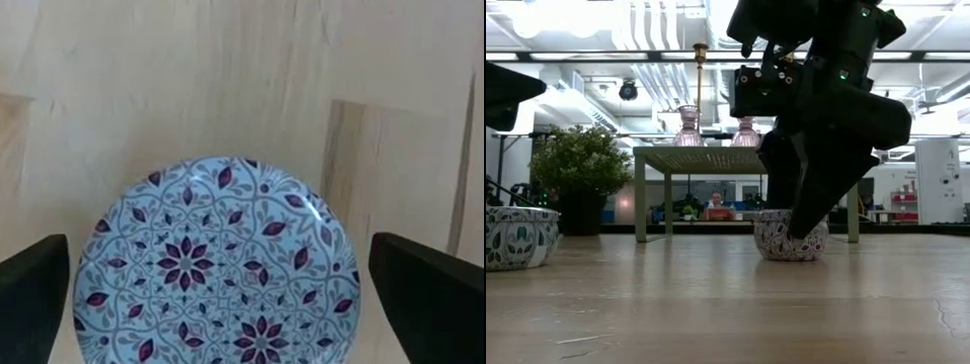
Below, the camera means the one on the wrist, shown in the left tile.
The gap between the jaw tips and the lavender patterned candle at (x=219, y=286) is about 2.0 centimeters.
